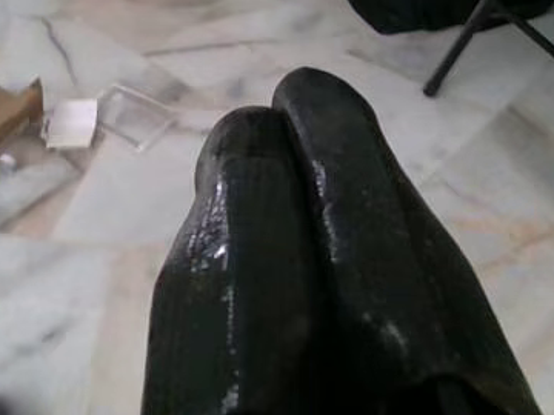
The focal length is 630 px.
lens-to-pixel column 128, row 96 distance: 1167 mm.
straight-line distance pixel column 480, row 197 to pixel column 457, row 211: 43 mm.
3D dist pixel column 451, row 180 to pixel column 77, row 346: 597 mm.
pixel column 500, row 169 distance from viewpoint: 957 mm.
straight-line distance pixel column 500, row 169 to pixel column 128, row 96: 674 mm.
